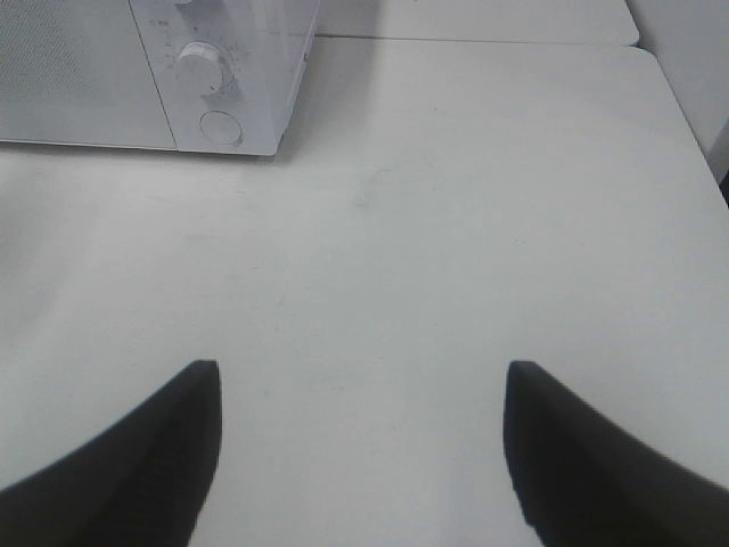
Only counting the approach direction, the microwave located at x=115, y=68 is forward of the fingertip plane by 396 mm.
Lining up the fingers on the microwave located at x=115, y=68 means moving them 196 mm left and 44 mm up.
